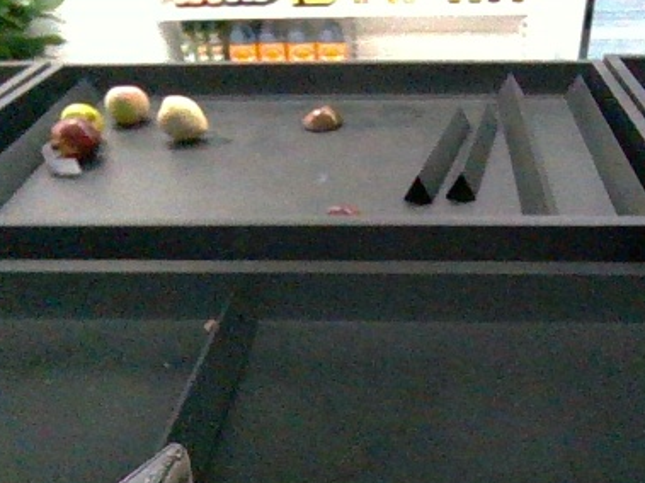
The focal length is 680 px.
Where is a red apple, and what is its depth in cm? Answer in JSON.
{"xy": [77, 140], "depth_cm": 126.0}
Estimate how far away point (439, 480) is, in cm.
63.7
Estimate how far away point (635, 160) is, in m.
1.098
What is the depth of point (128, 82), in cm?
156.3
